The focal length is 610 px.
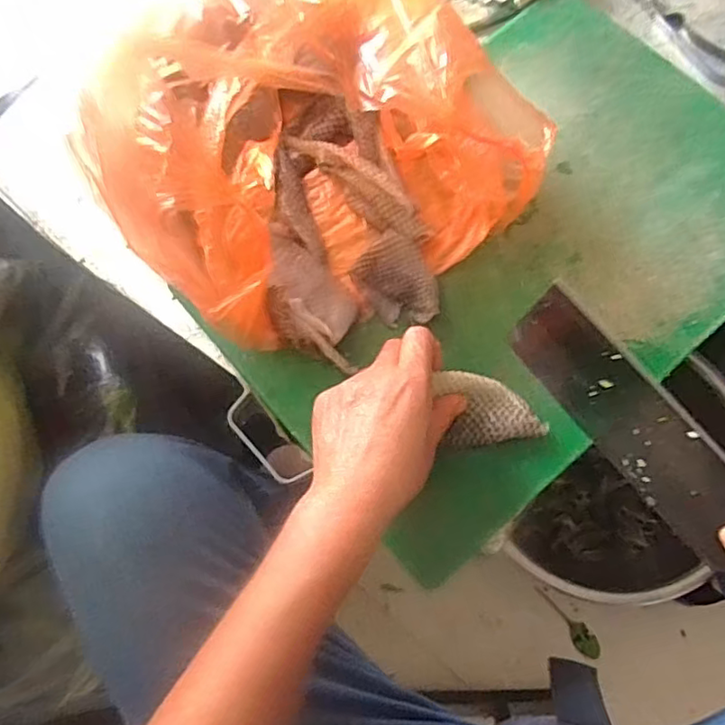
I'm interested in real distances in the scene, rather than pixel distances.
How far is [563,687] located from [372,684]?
135 millimetres

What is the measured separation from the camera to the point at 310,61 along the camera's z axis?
0.45 m

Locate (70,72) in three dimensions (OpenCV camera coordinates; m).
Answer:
(-0.281, -0.278, 0.621)

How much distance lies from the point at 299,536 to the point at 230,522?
0.09m

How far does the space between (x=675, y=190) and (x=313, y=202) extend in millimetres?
300

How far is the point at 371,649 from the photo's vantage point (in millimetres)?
775

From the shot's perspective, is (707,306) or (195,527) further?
(707,306)

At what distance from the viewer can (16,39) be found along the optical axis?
616mm

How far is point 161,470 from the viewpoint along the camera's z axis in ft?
1.34

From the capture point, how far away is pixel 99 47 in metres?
0.62

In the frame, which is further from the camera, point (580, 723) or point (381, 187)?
point (381, 187)

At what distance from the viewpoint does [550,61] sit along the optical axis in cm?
56.6

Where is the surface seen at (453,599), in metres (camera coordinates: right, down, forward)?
(0.125, 0.326, 0.807)

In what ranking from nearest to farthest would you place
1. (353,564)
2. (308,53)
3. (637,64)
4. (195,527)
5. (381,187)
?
(353,564) → (195,527) → (308,53) → (381,187) → (637,64)

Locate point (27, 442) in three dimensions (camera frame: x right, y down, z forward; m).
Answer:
(-0.296, 0.072, 0.541)

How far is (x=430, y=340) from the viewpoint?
41.9 cm

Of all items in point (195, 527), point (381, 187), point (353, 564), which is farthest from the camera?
point (381, 187)

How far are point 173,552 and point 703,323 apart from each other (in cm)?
42.1

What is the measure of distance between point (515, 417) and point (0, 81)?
58.1 cm

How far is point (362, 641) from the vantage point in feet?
2.54

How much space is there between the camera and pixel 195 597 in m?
0.39

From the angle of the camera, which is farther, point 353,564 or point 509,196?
point 509,196

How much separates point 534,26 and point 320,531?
50.1 cm
